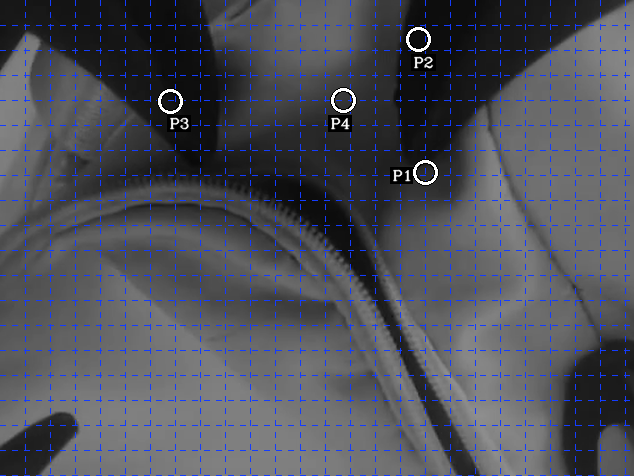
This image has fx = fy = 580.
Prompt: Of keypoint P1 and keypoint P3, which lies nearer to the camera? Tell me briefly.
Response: Going with keypoint P3.

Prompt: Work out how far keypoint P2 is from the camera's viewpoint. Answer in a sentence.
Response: It's roughly 4.2 in from the lens.

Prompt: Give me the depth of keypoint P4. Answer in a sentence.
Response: The depth is 4.9 in.

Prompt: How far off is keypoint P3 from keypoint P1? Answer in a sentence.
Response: That's roughly 2.0 in.

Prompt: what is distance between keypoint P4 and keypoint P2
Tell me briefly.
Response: Approximately 0.9 in.

